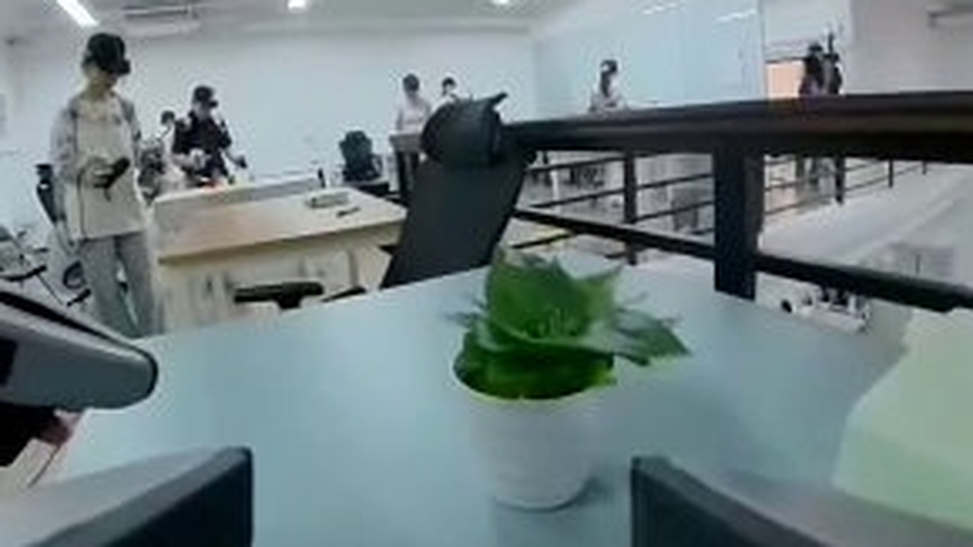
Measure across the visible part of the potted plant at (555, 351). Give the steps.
Real size: about 15.6 cm
Opposite edges: (478, 454), (617, 269)
Size in the image = sqrt((617 - 478)^2 + (454 - 269)^2) = 231 px
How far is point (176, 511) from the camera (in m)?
0.066
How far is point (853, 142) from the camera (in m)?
0.511
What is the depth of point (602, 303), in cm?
32.3
